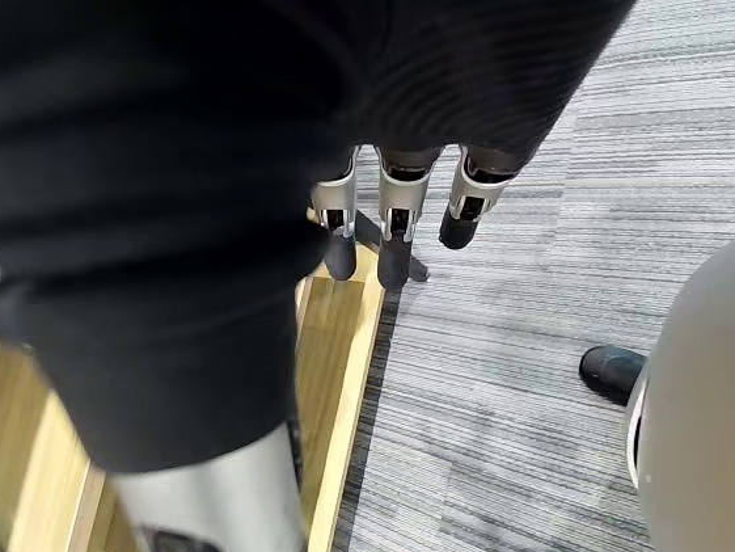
Operator: The point at (698, 359) and the point at (77, 468): which of them is farther from the lens?
A) the point at (698, 359)
B) the point at (77, 468)
Robot: B
Operator: Estimate depth: the point at (316, 470).
A) 562 mm
B) 272 mm
Robot: A
Operator: What's the distance to the point at (326, 281) from the camera position?
A) 961 mm
B) 1464 mm
C) 2230 mm
D) 631 mm
Robot: D
Operator: Work out whether the point at (697, 514) or the point at (608, 303) is the more distant one.
A) the point at (608, 303)
B) the point at (697, 514)
Robot: A
Operator: The point at (362, 296) closer than 800 mm to the lens?
A) Yes
B) No
Robot: A
Operator: how far apart the point at (697, 514) and the point at (362, 296)
A) 110 mm
B) 472 mm
C) 227 mm
Robot: B
